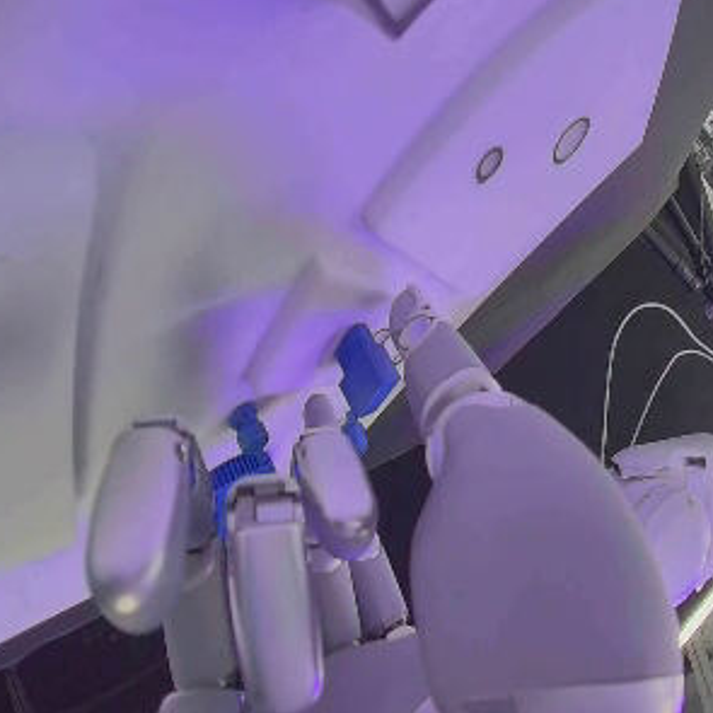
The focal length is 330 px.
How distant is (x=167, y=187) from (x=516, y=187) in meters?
0.127

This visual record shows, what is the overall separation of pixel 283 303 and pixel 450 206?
0.065 metres

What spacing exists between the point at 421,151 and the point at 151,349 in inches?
3.52

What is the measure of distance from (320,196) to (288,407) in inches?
4.01

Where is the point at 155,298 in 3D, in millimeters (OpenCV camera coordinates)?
(-51, -14, 77)

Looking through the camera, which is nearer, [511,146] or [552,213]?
[511,146]

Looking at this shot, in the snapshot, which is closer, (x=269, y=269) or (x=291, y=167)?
(x=291, y=167)

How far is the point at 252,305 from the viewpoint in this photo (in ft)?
0.340

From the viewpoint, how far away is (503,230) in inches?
5.99

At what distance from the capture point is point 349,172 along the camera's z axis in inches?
3.50

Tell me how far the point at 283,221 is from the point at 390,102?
37mm

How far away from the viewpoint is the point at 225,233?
0.259 ft

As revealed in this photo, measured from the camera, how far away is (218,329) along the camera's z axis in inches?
3.97

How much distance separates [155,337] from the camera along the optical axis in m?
0.084

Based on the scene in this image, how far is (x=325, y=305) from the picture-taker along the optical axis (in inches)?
4.63

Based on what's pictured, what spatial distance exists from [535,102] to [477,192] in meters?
0.034

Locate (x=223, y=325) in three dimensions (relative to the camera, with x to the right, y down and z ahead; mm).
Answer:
(-42, -9, 101)

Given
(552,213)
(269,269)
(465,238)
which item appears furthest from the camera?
(552,213)

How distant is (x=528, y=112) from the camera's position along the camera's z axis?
0.091m

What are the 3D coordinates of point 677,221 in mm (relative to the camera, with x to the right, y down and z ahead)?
(639, -275, 453)

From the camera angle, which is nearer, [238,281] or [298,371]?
[238,281]

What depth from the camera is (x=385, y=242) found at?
0.120 metres

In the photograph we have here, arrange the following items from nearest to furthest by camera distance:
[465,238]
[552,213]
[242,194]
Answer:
1. [242,194]
2. [465,238]
3. [552,213]
